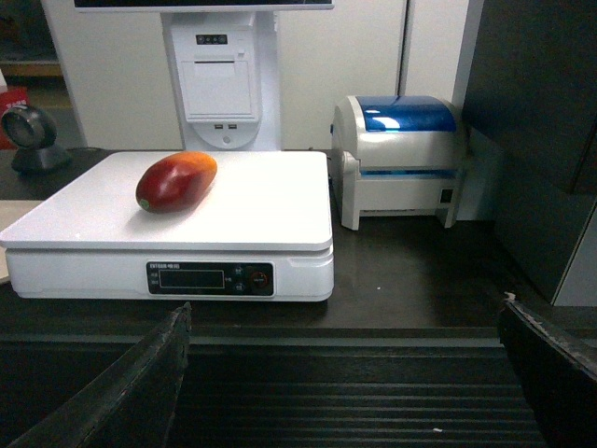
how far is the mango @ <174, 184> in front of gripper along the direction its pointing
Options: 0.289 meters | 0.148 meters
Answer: 0.289 meters
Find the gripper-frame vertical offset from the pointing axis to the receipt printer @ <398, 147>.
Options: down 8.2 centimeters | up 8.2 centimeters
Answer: down 8.2 centimeters
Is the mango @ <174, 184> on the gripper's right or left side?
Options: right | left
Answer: left
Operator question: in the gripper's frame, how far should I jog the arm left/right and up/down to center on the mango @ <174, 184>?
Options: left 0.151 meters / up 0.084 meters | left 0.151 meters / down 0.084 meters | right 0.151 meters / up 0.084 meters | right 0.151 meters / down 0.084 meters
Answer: left 0.151 meters / down 0.084 meters
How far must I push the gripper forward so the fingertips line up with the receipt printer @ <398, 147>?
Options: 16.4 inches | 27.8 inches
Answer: 16.4 inches
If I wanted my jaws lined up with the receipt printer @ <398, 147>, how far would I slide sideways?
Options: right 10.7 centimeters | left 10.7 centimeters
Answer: right 10.7 centimeters
